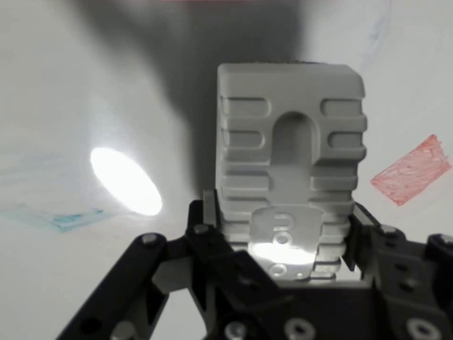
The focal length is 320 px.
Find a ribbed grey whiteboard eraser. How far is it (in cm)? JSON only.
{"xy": [292, 119], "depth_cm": 12.7}
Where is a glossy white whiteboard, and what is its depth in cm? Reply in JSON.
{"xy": [44, 86], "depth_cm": 16.1}
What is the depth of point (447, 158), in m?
0.287
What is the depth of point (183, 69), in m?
0.176
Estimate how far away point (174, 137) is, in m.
0.198
